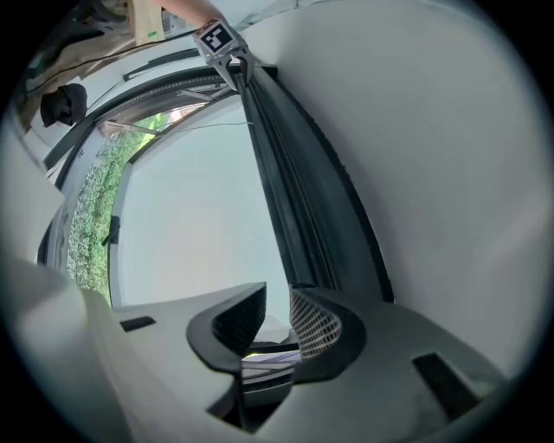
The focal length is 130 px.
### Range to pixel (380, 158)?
approx. 17.3cm

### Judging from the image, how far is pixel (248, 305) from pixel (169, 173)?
approx. 53.4cm

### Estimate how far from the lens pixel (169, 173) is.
approx. 38.3cm

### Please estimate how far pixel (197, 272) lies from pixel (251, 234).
approx. 16.4cm

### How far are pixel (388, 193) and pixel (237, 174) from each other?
approx. 34.0cm

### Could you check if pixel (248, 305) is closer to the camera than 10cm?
yes

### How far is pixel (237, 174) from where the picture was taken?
approx. 33.6cm

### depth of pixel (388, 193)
approx. 17.4cm

